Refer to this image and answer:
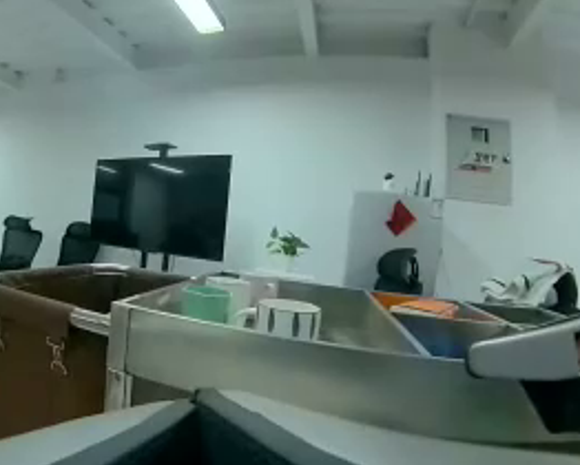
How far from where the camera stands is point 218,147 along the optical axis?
8.765 feet

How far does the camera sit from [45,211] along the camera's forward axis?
9.417 ft

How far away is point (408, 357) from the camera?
1.015 ft

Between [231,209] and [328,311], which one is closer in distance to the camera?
[328,311]

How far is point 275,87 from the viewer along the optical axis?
8.633ft

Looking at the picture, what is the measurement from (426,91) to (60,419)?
9.322 feet

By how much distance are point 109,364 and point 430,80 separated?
2658 millimetres

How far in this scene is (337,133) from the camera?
2554 millimetres

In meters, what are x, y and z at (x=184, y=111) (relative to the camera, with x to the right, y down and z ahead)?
(-0.880, -1.070, 2.717)

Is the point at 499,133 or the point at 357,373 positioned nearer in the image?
the point at 357,373

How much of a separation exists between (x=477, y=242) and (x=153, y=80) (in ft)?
9.642

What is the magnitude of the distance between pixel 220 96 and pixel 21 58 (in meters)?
2.375

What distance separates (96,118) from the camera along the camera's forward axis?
9.295ft

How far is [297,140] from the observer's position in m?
2.593

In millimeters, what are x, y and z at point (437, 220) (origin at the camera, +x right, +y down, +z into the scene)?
(838, -67, 1926)

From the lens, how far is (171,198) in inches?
85.47

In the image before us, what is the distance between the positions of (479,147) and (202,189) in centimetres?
188.8

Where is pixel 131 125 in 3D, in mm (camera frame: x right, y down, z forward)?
(-1431, -1025, 2779)

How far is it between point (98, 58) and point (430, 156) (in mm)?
3216

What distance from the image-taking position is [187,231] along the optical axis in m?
2.133

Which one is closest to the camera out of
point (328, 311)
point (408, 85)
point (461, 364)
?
point (461, 364)

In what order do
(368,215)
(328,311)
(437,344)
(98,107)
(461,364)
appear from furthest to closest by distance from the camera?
(98,107), (368,215), (328,311), (437,344), (461,364)

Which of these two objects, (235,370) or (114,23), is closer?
(235,370)
